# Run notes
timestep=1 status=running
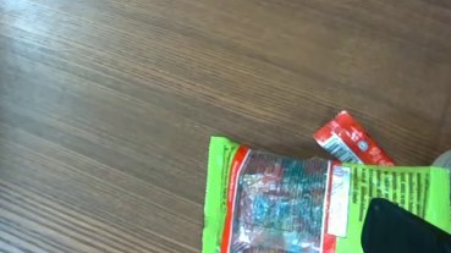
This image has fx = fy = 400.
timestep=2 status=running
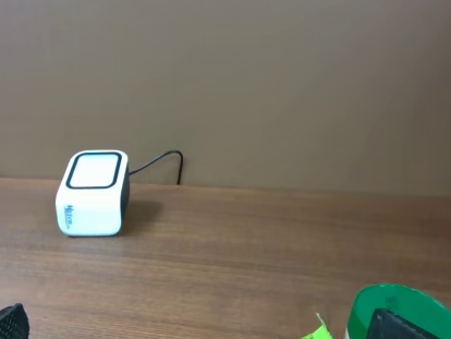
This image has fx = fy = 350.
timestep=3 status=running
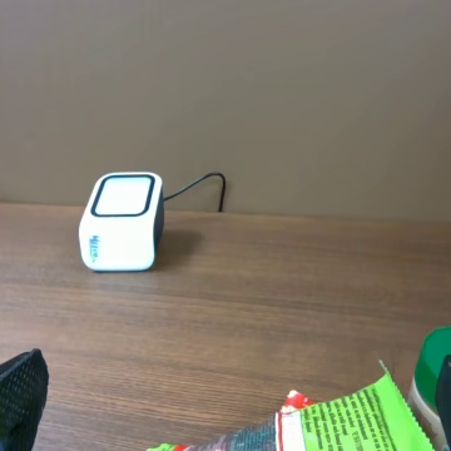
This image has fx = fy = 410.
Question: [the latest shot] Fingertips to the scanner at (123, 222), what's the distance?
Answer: 0.414 m

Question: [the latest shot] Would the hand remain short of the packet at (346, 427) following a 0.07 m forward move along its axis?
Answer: yep

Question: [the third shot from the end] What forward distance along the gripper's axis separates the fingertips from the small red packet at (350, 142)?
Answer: 0.195 m

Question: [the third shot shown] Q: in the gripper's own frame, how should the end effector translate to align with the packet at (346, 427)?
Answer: right 0.060 m, down 0.131 m

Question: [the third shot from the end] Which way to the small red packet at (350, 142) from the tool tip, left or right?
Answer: right

